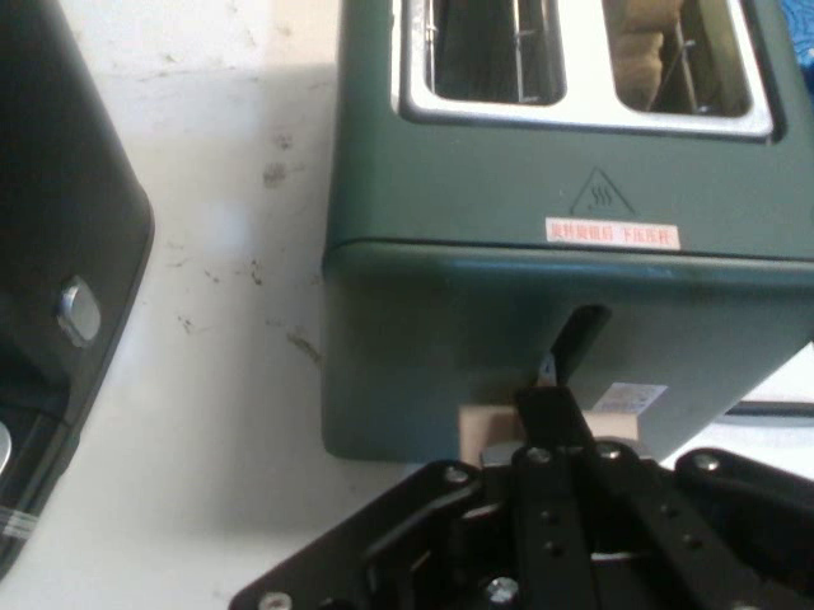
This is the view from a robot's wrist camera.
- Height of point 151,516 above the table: 0.0 cm
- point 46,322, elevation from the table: 5.9 cm
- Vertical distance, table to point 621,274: 15.4 cm
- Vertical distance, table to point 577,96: 15.7 cm
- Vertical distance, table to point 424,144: 15.6 cm
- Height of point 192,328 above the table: 0.0 cm
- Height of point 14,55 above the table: 13.2 cm
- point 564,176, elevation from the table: 15.7 cm
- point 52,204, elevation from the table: 8.5 cm
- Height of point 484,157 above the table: 15.6 cm
